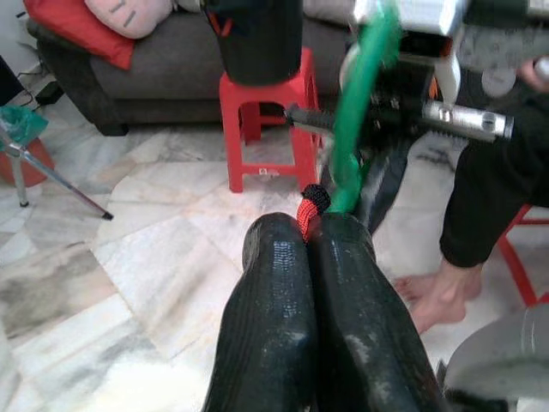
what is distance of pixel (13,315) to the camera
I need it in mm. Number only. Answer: 1024
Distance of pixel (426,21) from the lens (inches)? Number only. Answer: 5.8
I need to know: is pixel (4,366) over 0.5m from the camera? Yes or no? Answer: Yes
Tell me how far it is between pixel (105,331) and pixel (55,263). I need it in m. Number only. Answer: 0.342
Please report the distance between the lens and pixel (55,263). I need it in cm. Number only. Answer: 113.1
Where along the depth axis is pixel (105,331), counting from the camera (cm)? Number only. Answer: 96.5
